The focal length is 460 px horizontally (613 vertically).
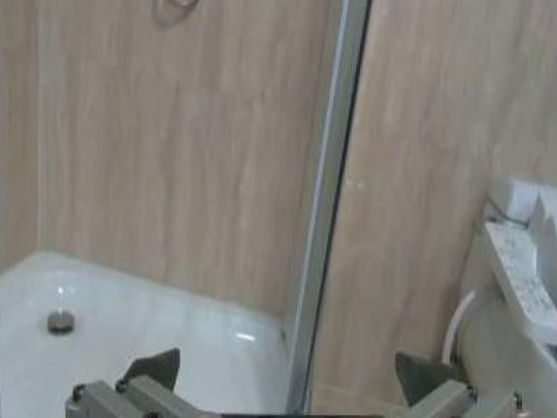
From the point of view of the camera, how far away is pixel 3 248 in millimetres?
1238

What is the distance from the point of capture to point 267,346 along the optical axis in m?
1.29

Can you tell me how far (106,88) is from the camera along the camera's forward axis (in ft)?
4.23

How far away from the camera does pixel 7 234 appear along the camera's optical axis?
1.25 m

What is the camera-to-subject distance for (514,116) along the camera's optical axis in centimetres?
122.1

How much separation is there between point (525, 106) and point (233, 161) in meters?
0.78

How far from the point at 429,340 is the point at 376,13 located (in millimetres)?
703

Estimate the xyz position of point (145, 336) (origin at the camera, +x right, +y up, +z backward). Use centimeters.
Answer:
(-36.7, -26.4, -125.2)

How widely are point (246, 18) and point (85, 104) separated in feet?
1.64

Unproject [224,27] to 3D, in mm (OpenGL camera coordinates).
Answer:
(-147, 366, -1233)

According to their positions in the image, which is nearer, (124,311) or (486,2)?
(486,2)

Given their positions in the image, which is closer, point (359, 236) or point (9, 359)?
point (9, 359)

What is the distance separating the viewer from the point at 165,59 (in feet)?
4.14

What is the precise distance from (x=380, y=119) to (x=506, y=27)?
0.35 metres

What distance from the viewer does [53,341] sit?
3.818 ft

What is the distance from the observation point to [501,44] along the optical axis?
1190 millimetres

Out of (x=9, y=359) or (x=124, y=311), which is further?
(x=124, y=311)

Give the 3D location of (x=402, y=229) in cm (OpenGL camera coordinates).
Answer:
(34.7, -4.4, -129.1)

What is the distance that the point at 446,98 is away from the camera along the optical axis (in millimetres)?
1226

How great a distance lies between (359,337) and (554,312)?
607 millimetres

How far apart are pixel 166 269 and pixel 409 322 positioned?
72.4 centimetres
